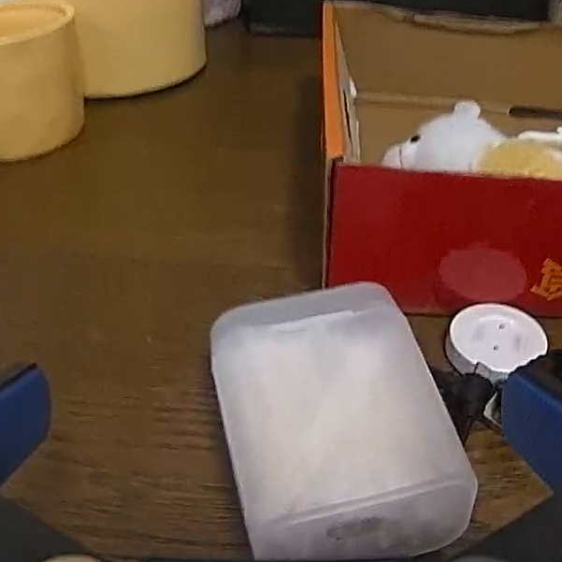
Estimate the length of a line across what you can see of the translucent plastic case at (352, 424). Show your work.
Physical size ~ 6.4 cm
Edges: (228, 453), (444, 404)
Size in pixels = sqrt((444 - 228)**2 + (453 - 404)**2) = 221 px
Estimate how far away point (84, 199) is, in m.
0.37
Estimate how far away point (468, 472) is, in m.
0.17
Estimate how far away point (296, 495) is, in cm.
17.1
